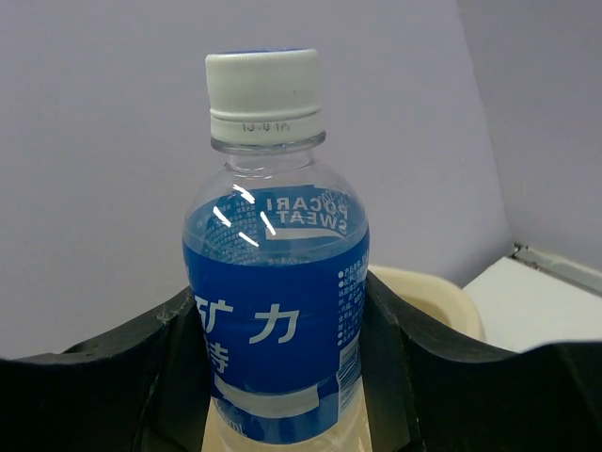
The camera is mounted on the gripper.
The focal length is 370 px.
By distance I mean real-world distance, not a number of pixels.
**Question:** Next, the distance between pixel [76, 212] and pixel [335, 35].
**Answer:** 326 millimeters

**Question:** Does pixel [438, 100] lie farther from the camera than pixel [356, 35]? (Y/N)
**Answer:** Y

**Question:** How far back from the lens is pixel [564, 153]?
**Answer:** 446 millimeters

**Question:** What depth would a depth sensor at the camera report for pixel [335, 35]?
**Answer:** 401 millimeters

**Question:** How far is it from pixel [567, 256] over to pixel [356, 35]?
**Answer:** 431 millimeters

